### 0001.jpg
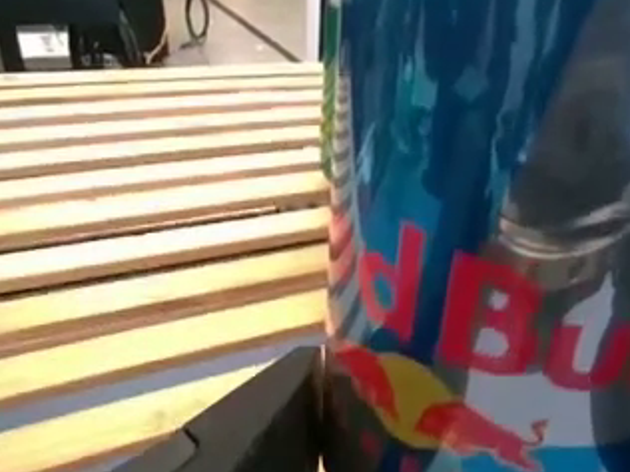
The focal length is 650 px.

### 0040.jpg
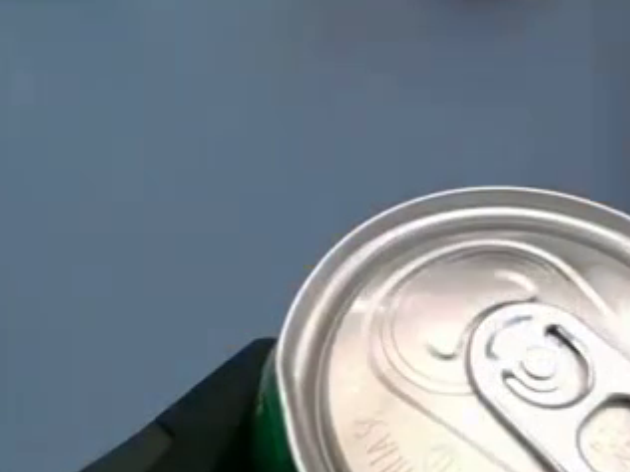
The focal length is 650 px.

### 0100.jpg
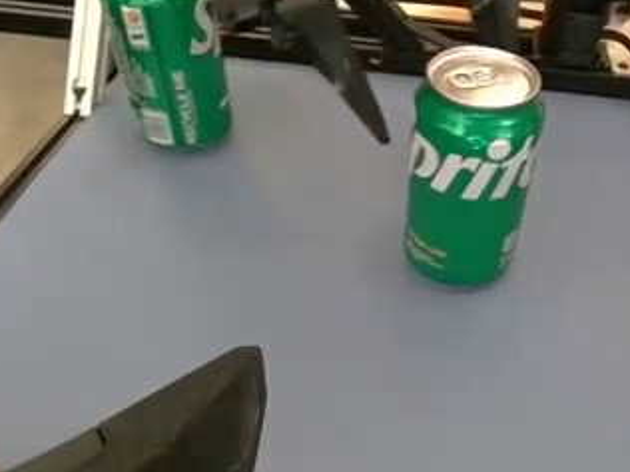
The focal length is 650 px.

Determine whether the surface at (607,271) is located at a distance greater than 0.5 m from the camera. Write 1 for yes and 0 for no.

0

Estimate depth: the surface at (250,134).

~0.492 m.

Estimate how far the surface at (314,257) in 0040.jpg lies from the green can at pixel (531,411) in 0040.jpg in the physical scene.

~0.234 m.

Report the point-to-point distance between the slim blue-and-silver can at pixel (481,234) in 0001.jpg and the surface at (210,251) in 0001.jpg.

~0.175 m.

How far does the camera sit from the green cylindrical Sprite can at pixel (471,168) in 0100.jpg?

~0.309 m.

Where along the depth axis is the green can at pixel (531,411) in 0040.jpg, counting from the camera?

~0.061 m.

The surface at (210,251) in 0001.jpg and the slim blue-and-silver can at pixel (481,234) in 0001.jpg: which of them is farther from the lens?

The surface at (210,251) in 0001.jpg.

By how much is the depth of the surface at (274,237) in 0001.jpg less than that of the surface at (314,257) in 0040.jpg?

0.054 m.

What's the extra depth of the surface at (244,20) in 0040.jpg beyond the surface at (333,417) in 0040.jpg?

~0.314 m.

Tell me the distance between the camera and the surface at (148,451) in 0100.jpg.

~0.073 m.

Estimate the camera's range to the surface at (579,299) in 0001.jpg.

~0.065 m.

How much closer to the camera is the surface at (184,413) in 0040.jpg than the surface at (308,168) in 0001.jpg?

0.211 m.

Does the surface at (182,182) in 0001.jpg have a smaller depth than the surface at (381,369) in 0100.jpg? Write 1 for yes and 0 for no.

1

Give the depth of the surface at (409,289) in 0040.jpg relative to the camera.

~0.071 m.

